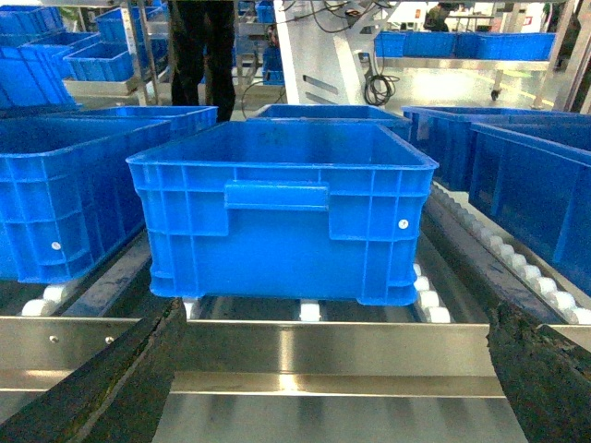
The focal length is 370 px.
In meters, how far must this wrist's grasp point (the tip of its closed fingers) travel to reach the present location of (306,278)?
0.323

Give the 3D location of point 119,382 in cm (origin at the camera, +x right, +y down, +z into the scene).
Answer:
(-3.5, 3.0, 7.0)

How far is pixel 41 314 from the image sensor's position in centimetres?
40.2

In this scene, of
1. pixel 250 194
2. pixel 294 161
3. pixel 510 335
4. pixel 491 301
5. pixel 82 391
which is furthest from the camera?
pixel 294 161

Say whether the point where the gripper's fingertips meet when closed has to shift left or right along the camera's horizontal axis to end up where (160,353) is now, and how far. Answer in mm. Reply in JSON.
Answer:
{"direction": "left", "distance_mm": 41}

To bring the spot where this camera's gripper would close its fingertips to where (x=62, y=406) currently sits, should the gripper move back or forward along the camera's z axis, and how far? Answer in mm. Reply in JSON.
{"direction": "back", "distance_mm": 38}

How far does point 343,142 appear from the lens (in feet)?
2.597

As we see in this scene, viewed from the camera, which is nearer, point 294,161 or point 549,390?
point 549,390

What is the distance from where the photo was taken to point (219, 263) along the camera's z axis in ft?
1.378

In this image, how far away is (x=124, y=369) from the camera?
7.3 centimetres

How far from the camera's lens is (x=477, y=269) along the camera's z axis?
0.481 metres

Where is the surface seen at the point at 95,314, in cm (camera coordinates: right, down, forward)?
(-21.6, 9.0, 38.7)

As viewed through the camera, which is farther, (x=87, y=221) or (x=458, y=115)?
(x=458, y=115)

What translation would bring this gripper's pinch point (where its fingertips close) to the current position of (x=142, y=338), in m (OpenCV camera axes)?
(-0.044, 0.001, -0.020)

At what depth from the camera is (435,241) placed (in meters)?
0.651

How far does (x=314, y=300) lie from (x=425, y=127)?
0.672 metres

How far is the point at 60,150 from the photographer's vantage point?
0.420 meters

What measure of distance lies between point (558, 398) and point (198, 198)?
1.175 ft

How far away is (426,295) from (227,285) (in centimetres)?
23.2

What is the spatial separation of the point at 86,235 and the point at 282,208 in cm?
28.2

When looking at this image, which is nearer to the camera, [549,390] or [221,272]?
[549,390]

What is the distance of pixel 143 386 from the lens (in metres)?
0.079

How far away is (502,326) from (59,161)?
477mm

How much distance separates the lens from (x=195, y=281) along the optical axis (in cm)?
42.7

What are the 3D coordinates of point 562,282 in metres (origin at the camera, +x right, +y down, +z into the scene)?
(0.363, 0.076, 0.510)

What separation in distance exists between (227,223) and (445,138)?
25.67 inches

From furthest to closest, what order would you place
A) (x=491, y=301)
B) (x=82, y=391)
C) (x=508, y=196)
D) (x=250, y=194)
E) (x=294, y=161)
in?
(x=294, y=161)
(x=508, y=196)
(x=491, y=301)
(x=250, y=194)
(x=82, y=391)
